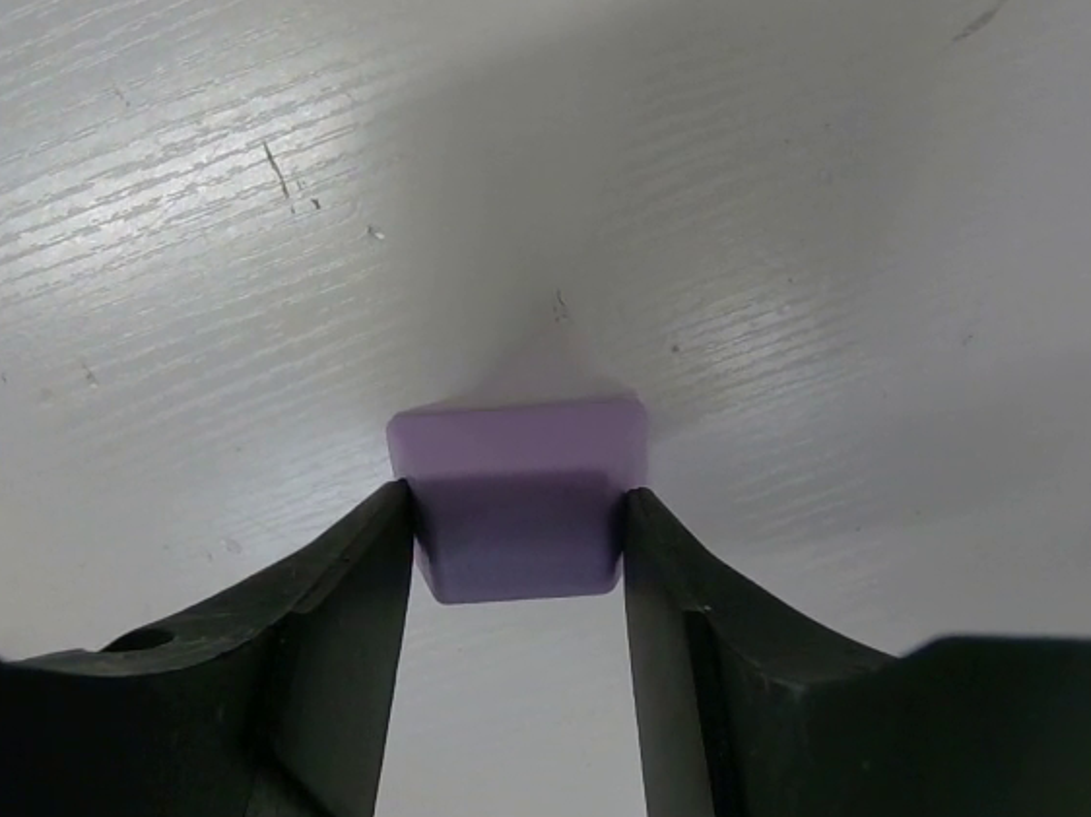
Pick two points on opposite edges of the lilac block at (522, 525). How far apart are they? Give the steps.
True size ≈ 3.6 cm
Endpoints: (515, 407), (527, 596)
Apparent size = √((527 - 515)² + (596 - 407)²) = 189 px
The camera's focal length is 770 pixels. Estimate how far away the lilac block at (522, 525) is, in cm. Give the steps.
Depth = focal length × true size / apparent size = 770 × 3.6 / 189 = 14.7 cm
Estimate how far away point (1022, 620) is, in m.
0.189
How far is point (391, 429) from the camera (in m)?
0.151
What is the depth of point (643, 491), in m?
0.139
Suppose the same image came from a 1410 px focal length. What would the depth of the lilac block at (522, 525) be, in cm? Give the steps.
Depth = focal length × true size / apparent size = 1410 × 3.6 / 189 = 26.9 cm
